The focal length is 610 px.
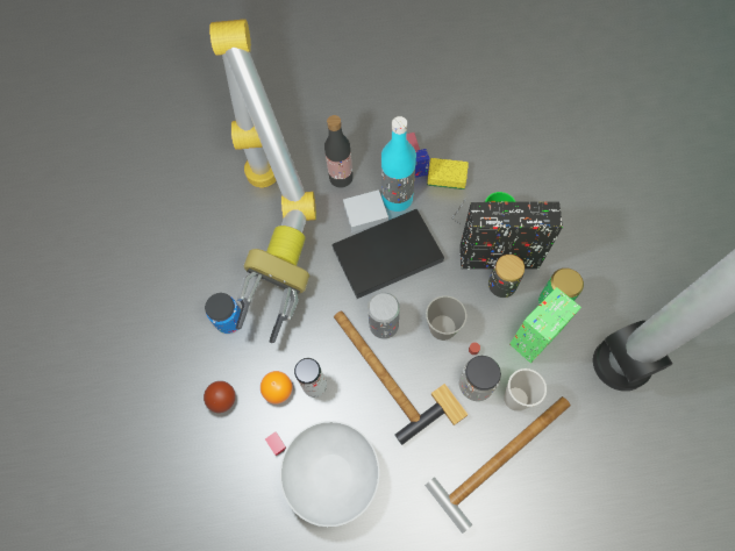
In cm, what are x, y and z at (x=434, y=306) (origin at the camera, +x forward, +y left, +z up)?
(131.7, -14.2, -6.5)

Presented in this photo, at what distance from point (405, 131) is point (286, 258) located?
1.190 feet

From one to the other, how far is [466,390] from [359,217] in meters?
0.47

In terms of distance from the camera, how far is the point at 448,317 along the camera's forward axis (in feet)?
4.48

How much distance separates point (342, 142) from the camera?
4.465 feet

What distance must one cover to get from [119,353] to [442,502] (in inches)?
30.19

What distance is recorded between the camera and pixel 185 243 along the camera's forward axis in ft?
4.80

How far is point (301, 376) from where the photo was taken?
1193mm

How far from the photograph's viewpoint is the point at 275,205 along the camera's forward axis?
149.6 cm

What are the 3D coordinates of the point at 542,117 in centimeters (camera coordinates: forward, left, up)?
(157.2, -44.9, 40.6)

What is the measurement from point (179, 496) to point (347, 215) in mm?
719

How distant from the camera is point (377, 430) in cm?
128.1

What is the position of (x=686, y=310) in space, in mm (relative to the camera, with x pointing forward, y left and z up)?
(971, -495, -54)

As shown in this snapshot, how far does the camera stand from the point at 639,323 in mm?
1206

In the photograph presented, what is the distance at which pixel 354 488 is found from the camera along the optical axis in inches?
48.50

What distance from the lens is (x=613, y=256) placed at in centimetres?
141.7
